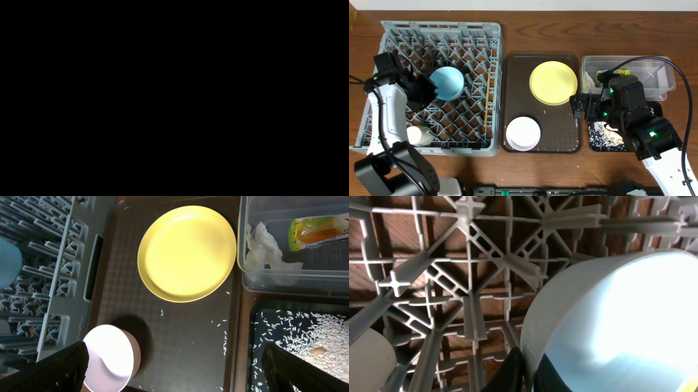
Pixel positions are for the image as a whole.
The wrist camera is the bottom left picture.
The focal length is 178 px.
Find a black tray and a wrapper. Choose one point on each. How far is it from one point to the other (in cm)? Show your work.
Black tray: pixel (305, 332), depth ~ 25.3 cm
Wrapper: pixel (317, 229), depth ~ 25.3 cm
Difference across the image ~ 14.9 cm
Depth difference = 25.3 - 25.3 = 0.0 cm
Total distance = sqrt(difference across the image**2 + depth difference**2) = sqrt(14.9**2 + 0.0**2) = 14.9 cm
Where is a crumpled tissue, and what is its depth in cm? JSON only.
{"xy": [261, 250], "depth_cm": 27.4}
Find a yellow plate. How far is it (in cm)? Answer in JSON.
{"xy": [188, 253], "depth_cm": 33.7}
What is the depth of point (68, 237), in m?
0.331
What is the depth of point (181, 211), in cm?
34.5
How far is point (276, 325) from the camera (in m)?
0.266
